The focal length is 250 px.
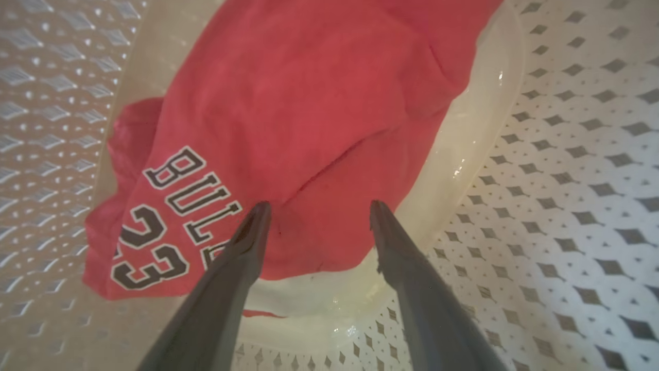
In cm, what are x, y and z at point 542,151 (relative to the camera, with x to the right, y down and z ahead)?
(10.3, -1.3, 11.8)

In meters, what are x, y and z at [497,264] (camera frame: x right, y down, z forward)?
(0.083, 0.042, 0.121)

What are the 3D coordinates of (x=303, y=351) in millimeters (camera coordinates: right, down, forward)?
(-17, 122, 177)

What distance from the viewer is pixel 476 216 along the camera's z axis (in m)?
0.14

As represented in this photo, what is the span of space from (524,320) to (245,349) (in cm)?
16.4

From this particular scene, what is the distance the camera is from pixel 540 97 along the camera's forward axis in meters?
0.12

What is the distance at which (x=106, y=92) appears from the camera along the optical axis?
0.11 meters

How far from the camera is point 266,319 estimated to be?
6.76 inches

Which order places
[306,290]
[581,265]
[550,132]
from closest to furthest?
[581,265], [550,132], [306,290]

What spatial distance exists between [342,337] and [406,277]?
134 mm

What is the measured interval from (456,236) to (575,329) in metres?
0.06

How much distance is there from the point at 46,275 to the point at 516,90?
9.78 inches

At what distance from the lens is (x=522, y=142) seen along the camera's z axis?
0.13 meters

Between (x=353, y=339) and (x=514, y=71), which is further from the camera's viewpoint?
(x=353, y=339)

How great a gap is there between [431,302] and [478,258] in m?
0.08

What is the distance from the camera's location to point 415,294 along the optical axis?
0.227 feet

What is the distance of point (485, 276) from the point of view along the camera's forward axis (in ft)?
0.41

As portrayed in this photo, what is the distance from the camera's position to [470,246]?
0.448 feet

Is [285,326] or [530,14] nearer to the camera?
[530,14]

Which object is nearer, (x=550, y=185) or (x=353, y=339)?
(x=550, y=185)

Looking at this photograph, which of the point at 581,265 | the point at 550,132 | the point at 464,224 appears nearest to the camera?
the point at 581,265

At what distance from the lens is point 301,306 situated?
17.1 centimetres

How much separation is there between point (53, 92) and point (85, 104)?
0.56 inches
